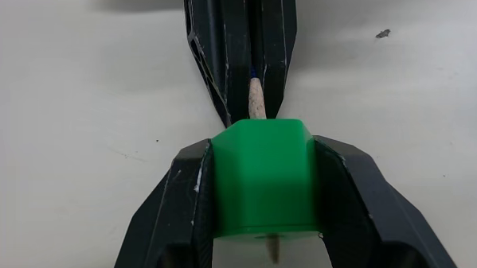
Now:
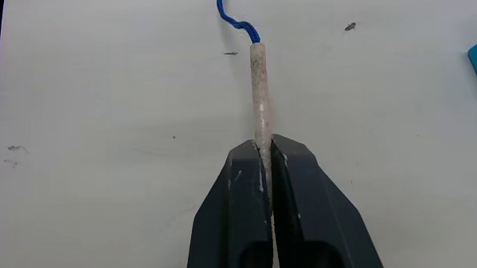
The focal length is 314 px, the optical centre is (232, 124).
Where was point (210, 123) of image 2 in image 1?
[199, 130]
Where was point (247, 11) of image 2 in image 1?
hidden
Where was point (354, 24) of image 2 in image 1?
[388, 31]
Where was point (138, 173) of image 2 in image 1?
[109, 178]
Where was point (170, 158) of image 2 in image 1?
[148, 165]
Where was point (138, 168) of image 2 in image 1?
[110, 172]
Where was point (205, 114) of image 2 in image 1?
[196, 118]
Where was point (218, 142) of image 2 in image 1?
hidden
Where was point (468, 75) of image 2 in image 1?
out of view
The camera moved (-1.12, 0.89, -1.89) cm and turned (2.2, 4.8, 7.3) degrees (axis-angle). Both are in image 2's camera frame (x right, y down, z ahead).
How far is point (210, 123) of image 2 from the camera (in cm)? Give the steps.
In image 1: (199, 130)
Lens distortion: small
Corrected for the turn = (199, 130) rotated by (-2.2, -4.8, -7.3) degrees = (174, 148)
Disparity in x = 174 - 210 = -36 px
Pixels from centre = 174 - 232 = -58 px
Depth = (focal length * move right - pixels from centre * move ahead) / disparity = (314 * (-1.12) - (-58) * (-1.89)) / (-36) = (-351.68 - 109.62) / (-36) = -461.3 / (-36) = 12.8 cm
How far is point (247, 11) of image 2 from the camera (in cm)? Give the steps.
In image 1: hidden, so can't triangulate
Depth ≈ 15.6 cm
